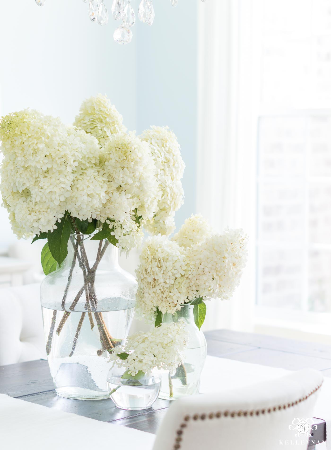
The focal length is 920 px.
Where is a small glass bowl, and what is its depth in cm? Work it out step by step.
Position in the image: (132, 389)
Opposite edges: (107, 385), (158, 394)
Size in the image = sqrt((158 - 107)^2 + (394 - 385)^2) = 52 px
Real size ≈ 9.4 cm
Depth = focal length * real size / size in the image = 920 * 9.4 / 52 = 166.3 cm
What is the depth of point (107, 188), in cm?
163.5
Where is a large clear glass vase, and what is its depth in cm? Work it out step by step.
Position in the image: (86, 316)
Opposite edges: (75, 398), (94, 241)
Size in the image = sqrt((94 - 75)^2 + (398 - 241)^2) = 158 px
Real size ≈ 29.2 cm
Depth = focal length * real size / size in the image = 920 * 29.2 / 158 = 170.0 cm
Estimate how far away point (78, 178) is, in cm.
163.0
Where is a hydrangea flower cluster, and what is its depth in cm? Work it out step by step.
Position in the image: (189, 268)
Opposite edges: (137, 294), (246, 240)
Size in the image = sqrt((246 - 137)^2 + (294 - 240)^2) = 122 px
Real size ≈ 22.0 cm
Depth = focal length * real size / size in the image = 920 * 22.0 / 122 = 165.9 cm
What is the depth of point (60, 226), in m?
1.675
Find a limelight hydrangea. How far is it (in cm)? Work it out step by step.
Position in the image: (128, 186)
Opposite edges: (126, 133), (130, 247)
Size in the image = sqrt((130 - 126)^2 + (247 - 133)^2) = 114 px
Real size ≈ 20.5 cm
Depth = focal length * real size / size in the image = 920 * 20.5 / 114 = 165.4 cm
